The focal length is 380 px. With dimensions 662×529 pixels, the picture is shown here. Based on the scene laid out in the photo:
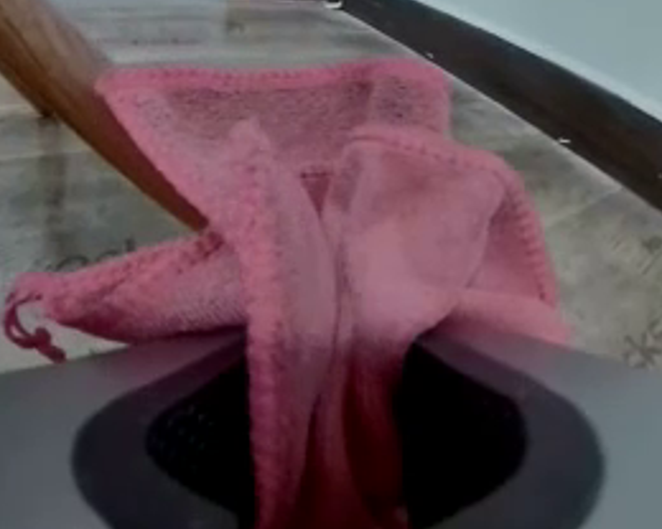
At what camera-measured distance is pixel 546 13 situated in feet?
1.176

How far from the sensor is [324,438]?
101 millimetres

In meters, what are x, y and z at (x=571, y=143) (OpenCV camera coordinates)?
(0.285, -0.125, 0.392)

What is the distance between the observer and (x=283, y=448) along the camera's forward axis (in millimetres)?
90

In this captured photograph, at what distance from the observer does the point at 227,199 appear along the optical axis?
0.272ft

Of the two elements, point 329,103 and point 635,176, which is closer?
point 329,103

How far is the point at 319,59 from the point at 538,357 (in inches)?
20.09

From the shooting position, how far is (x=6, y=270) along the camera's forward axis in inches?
7.89

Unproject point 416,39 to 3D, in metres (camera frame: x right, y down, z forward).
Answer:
(0.143, -0.363, 0.546)

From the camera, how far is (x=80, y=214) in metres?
0.240

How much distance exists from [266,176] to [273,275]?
22 millimetres

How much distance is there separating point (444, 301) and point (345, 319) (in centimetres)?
2.4

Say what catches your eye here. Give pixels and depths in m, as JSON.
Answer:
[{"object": "pink cloth", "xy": [342, 219], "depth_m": 0.094}, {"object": "slanting strut", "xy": [24, 52], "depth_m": 0.077}]

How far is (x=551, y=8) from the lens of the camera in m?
0.350

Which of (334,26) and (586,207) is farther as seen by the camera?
(334,26)

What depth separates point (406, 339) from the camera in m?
0.092

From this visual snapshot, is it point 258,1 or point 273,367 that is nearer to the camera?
point 273,367

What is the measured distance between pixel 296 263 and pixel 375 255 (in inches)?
0.77
